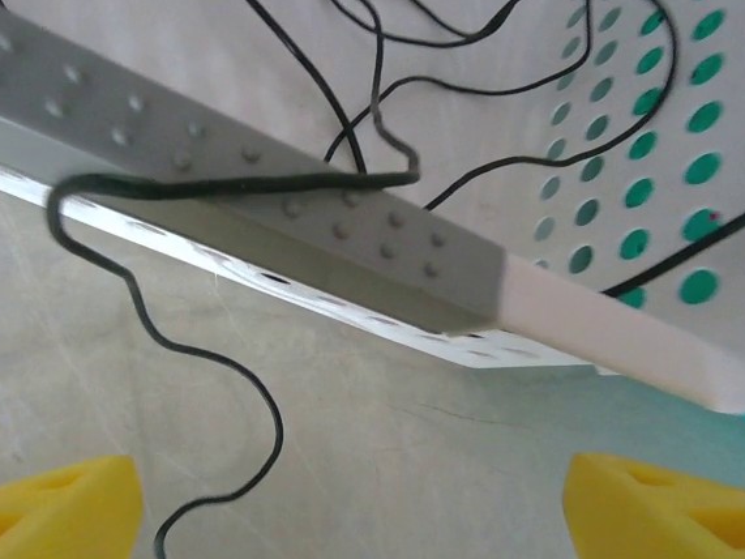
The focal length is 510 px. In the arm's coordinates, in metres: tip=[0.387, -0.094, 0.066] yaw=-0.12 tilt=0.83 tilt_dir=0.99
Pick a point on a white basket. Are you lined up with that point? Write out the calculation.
White basket: at (616, 320)
Where the gripper would land if lowered vertically: (276, 468)
Offset right in the image ≈ 0.022 m
Offset up in the image ≈ 0.024 m
Image right, in the arm's axes = (cos(yaw), sin(yaw)) = (cos(-0.12), sin(-0.12)) = (0.993, -0.120)
Image up, in the arm's axes = (-sin(yaw), cos(yaw)) = (0.120, 0.993)
Move = offset right × image right + offset up × image up = 0.022 × (0.993, -0.120) + 0.024 × (0.120, 0.993) = (0.025, 0.021) m
Goal = tip + move = (0.387, -0.094) + (0.025, 0.021) = (0.412, -0.073) m
Length of the move = √(0.025² + 0.021²) = 0.033 m
Lined up (within 0.02 m)? 0.033 ≥ 0.02, so no
